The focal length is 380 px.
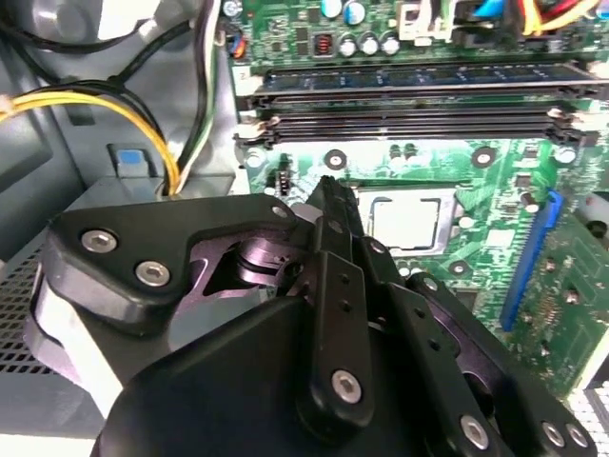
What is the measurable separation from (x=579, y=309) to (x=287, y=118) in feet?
0.536

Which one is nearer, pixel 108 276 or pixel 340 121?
pixel 108 276

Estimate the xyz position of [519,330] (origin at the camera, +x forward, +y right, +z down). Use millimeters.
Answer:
(231, 133, 65)

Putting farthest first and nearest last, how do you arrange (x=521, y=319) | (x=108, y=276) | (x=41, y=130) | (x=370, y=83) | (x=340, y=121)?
(x=521, y=319) → (x=41, y=130) → (x=340, y=121) → (x=370, y=83) → (x=108, y=276)

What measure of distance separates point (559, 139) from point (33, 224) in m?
0.264

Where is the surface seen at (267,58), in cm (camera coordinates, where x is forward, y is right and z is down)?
(17.2, -1.6, -7.7)

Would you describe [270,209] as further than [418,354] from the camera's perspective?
Yes

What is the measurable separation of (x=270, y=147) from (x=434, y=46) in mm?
86

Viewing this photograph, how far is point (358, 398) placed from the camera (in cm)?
6.3

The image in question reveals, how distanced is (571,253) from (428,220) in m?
0.068

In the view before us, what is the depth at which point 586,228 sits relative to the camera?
0.552ft

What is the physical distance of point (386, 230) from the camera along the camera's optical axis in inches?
8.52

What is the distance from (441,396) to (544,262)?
6.47 inches

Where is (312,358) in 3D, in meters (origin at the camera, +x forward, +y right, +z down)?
(0.066, 0.002, 0.023)

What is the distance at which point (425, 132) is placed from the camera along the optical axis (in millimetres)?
182

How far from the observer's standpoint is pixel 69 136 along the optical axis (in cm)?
21.6

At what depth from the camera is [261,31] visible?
0.547 feet

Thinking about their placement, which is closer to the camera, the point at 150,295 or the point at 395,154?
the point at 150,295

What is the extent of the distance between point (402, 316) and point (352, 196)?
0.249 feet

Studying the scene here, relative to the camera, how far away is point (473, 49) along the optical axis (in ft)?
0.536

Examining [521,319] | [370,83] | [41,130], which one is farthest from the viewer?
[521,319]

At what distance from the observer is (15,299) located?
14.7 centimetres

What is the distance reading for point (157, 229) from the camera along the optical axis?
8.2 centimetres
